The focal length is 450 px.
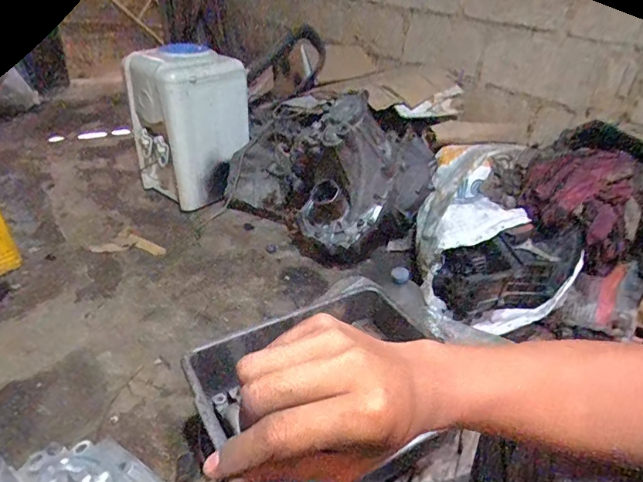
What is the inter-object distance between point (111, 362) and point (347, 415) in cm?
97.1

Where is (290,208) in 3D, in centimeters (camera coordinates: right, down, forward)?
(-9.0, -9.5, 132.5)

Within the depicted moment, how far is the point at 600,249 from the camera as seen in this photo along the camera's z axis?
112.7 cm

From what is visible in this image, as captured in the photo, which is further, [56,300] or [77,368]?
[56,300]

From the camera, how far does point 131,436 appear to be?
34.46 inches

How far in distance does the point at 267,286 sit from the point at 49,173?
1.030m

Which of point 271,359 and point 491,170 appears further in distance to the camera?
point 491,170

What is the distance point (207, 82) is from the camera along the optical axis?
1.384 metres

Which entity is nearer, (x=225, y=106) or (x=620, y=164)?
(x=620, y=164)

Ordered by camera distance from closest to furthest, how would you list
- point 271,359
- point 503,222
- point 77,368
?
point 271,359
point 77,368
point 503,222

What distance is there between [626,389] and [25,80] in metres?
2.712

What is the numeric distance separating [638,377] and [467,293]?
0.824 metres

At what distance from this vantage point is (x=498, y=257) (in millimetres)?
1103

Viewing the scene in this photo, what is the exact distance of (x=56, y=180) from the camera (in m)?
1.648

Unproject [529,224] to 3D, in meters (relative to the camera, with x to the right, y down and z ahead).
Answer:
(0.510, -0.041, 1.105)

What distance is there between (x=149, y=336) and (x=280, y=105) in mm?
887

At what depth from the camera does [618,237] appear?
1.123 m

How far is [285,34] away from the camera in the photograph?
5.191 feet

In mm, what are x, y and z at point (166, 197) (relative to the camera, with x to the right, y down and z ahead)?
(-540, -152, 1564)

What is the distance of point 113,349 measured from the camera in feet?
3.438

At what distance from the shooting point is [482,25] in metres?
1.182

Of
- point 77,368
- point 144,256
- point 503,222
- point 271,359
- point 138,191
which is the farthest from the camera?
point 138,191

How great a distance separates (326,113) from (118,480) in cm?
97.8
